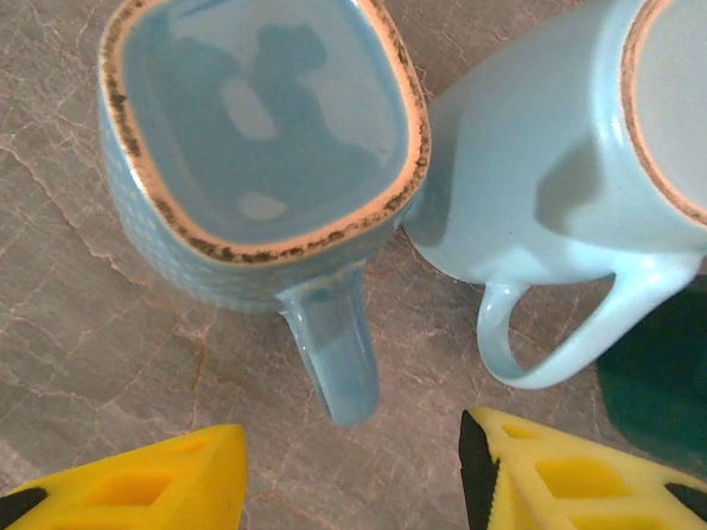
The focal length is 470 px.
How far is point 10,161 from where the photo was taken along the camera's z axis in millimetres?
157

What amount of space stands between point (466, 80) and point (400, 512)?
16.4cm

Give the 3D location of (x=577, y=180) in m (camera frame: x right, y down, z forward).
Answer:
(0.049, -0.018, 0.102)

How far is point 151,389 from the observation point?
167 millimetres

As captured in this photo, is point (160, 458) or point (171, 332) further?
point (171, 332)

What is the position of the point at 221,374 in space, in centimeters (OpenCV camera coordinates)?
(-4.9, 4.1, 17.2)

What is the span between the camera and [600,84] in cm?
9.4

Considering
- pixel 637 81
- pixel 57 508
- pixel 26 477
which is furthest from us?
pixel 26 477

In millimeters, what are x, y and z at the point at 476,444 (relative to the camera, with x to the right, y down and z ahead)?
(22, 32, 82)

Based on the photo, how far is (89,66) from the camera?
163mm

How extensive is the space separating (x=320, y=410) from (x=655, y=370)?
13.1cm

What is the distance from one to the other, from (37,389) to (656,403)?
229 mm

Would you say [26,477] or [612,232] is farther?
[26,477]

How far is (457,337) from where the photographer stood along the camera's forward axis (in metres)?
0.20

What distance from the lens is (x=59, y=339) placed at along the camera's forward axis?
16.0 cm

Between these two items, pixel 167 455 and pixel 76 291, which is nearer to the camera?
pixel 167 455

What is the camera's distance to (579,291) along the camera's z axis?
20.8cm

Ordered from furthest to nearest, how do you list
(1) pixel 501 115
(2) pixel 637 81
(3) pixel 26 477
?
1. (3) pixel 26 477
2. (1) pixel 501 115
3. (2) pixel 637 81

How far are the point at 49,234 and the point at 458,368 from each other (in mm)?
163

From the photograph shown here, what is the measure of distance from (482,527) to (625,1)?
10.7 cm

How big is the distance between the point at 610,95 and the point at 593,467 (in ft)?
0.23

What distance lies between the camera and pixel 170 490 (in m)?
0.07

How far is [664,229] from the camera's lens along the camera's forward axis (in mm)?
95
